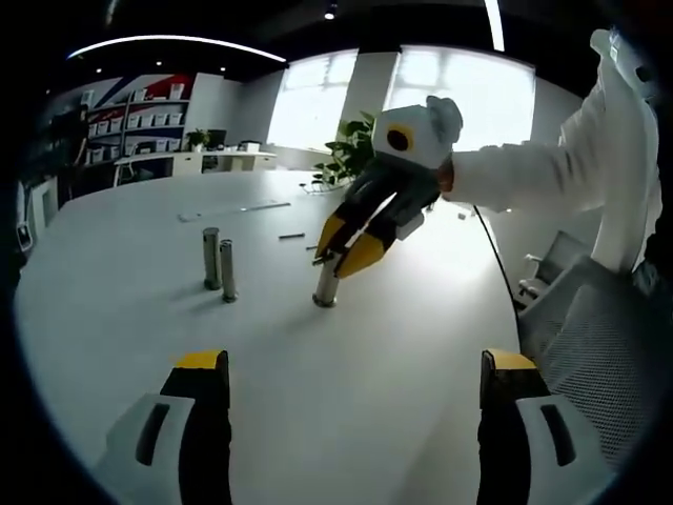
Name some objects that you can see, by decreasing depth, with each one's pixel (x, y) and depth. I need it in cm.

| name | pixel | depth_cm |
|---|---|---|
| green potted plant | [198, 138] | 227.7 |
| white desk | [184, 162] | 197.7 |
| green potted plant | [349, 155] | 79.0 |

